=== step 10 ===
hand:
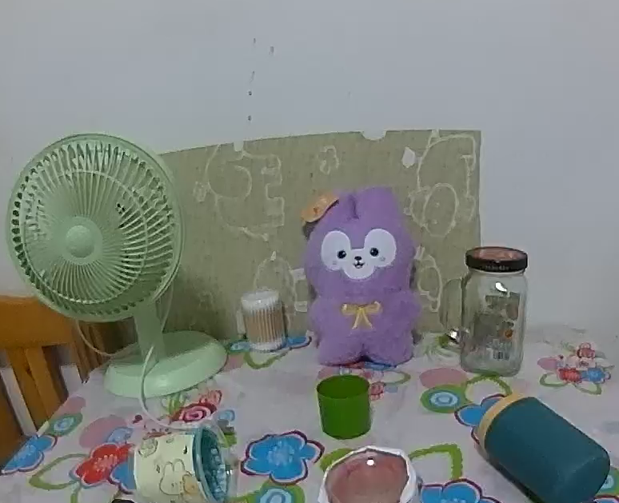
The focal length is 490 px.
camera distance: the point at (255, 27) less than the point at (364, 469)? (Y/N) N
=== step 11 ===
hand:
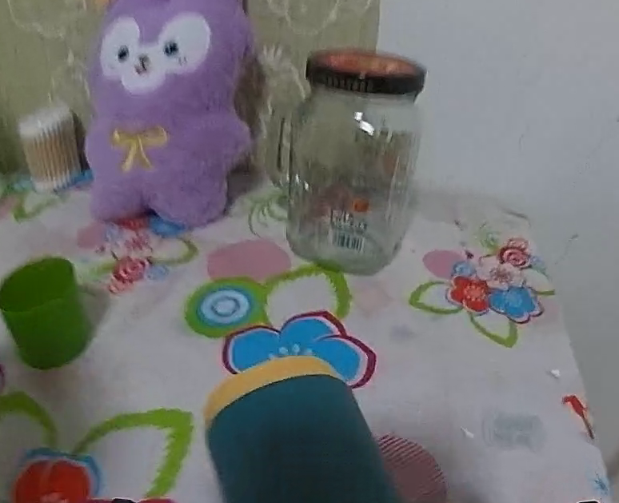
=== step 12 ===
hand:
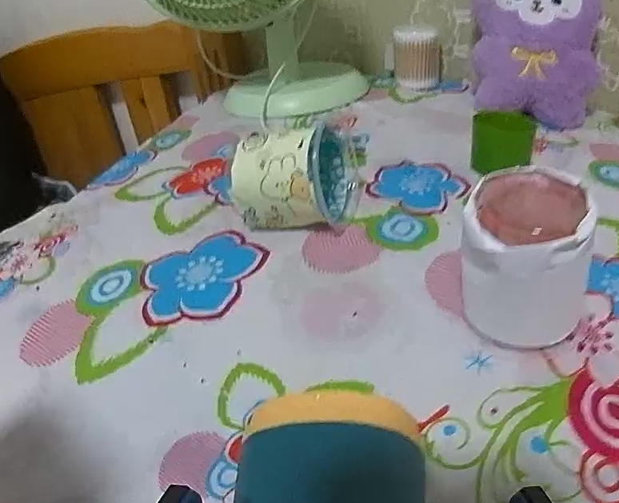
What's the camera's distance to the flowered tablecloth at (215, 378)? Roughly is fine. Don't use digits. Twenty-four centimetres
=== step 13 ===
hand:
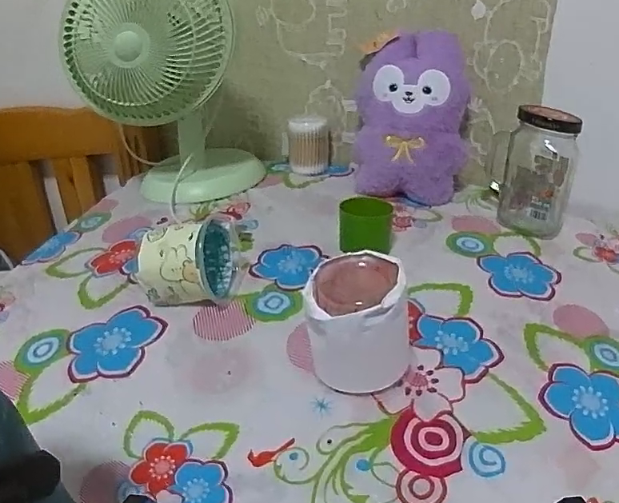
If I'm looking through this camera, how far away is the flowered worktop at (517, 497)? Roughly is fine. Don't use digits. Twenty-three centimetres
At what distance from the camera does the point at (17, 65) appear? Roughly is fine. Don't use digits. Seventy-eight centimetres
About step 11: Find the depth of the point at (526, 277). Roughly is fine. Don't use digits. Thirty-five centimetres
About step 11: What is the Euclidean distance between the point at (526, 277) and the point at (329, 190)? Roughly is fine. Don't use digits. Seventeen centimetres
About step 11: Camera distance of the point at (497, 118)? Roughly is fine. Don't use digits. Forty-one centimetres
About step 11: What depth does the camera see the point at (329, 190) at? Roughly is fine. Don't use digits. Thirty-one centimetres
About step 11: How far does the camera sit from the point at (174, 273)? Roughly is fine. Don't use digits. Thirty-three centimetres
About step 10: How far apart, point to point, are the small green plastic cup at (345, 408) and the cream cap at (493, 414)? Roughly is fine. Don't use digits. Fourteen centimetres
